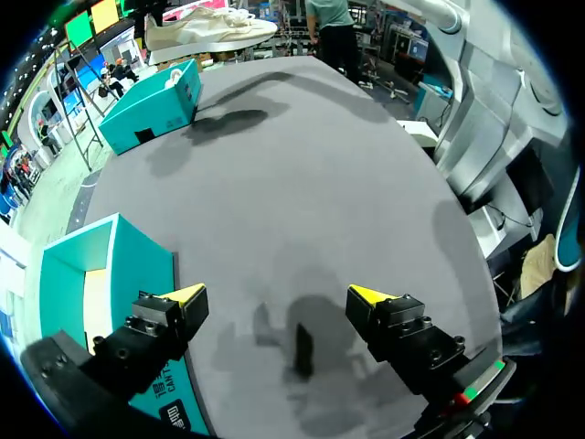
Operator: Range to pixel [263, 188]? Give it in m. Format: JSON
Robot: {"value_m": 0.346}
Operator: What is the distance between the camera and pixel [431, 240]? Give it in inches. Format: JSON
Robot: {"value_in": 11.2}
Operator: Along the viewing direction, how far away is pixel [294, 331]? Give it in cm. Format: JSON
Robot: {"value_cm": 23.2}
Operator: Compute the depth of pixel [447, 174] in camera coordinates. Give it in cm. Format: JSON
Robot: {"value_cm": 57.0}
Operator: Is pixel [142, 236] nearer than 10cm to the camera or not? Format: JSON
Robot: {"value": false}
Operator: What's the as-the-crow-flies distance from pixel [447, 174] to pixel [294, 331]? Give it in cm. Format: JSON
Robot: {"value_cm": 80.4}
